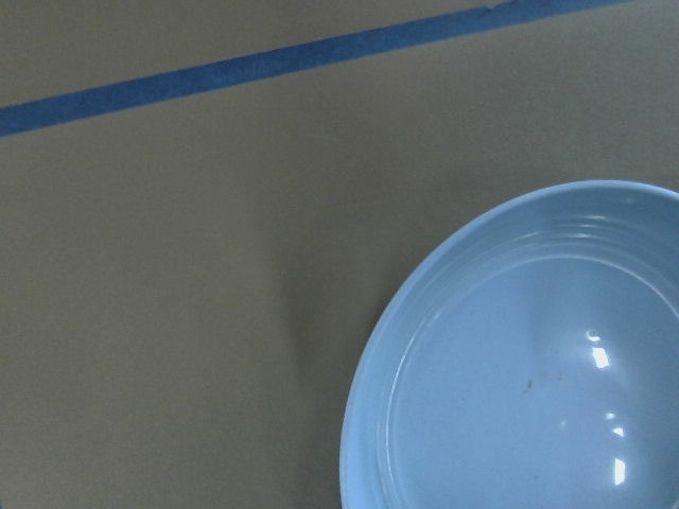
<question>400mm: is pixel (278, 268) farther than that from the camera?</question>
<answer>Nope</answer>
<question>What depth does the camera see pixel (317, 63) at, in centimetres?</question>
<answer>About 18.9cm</answer>
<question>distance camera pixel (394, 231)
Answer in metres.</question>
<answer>About 0.197m</answer>
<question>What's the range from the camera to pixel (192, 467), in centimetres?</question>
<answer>About 18.8cm</answer>
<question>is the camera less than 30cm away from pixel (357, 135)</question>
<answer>Yep</answer>
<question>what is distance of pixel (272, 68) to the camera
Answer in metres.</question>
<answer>About 0.186m</answer>
